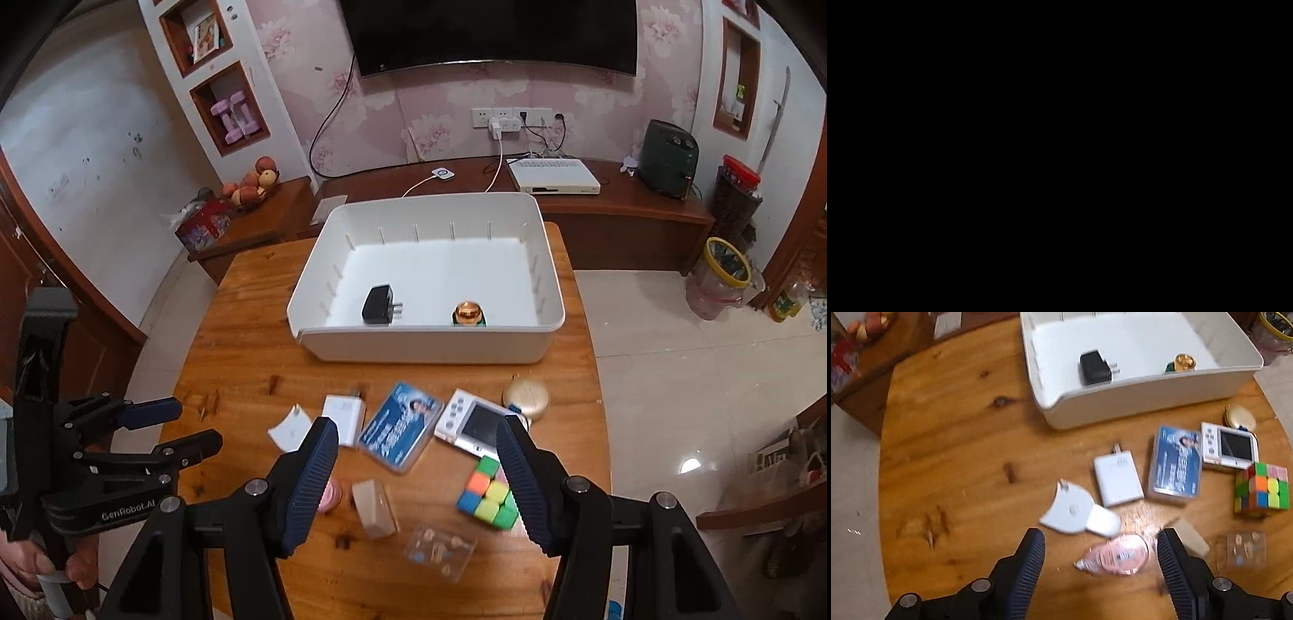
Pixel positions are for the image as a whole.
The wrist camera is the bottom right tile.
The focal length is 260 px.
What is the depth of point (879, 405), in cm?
76.2
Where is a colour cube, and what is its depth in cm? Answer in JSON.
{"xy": [1261, 488], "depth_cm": 25.1}
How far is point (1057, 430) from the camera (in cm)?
32.6
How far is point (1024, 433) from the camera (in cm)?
32.4
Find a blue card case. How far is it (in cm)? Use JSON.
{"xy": [1176, 465], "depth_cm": 27.9}
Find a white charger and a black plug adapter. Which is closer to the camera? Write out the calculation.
White charger: pixel (1118, 477), depth ≈ 28.1 cm
Black plug adapter: pixel (1095, 367), depth ≈ 33.4 cm
Depths: 28.1 < 33.4
Closer to the camera: white charger
